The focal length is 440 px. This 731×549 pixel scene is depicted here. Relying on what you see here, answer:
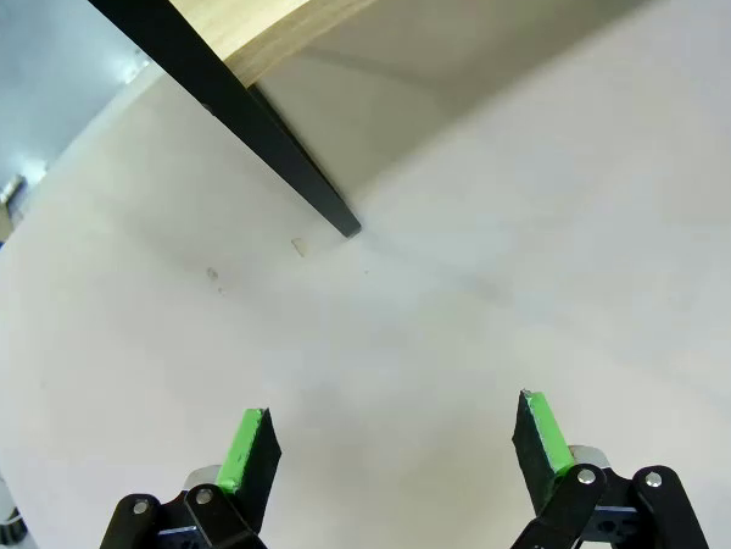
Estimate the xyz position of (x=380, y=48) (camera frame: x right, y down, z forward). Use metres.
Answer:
(0.010, -0.150, 0.267)

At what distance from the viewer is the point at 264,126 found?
0.121 metres

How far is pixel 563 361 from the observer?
22.0 cm

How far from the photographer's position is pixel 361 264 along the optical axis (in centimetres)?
24.8

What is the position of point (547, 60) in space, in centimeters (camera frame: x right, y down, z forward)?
(11.7, -13.8, 24.5)

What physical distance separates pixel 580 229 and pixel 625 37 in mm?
152

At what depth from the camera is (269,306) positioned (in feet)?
0.834

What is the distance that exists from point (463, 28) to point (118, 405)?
1.140 feet

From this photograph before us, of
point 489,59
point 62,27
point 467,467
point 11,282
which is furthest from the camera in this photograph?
point 62,27

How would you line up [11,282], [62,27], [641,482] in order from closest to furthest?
[641,482] → [11,282] → [62,27]

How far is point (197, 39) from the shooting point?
81 millimetres

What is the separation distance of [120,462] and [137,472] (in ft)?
0.054

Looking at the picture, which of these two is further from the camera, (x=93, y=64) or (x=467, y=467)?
(x=93, y=64)

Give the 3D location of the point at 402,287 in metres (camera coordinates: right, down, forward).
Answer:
(0.020, 0.007, 0.242)

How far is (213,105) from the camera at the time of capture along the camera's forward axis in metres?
0.102

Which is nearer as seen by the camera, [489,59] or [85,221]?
[489,59]

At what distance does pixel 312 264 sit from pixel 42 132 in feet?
6.599

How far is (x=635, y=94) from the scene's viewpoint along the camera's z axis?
231 millimetres

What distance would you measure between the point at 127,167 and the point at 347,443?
24.9cm

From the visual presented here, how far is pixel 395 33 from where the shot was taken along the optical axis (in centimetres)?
26.7

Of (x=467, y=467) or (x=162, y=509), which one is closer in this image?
(x=162, y=509)

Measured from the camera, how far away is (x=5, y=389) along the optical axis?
292mm

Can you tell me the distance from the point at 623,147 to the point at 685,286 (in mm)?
91
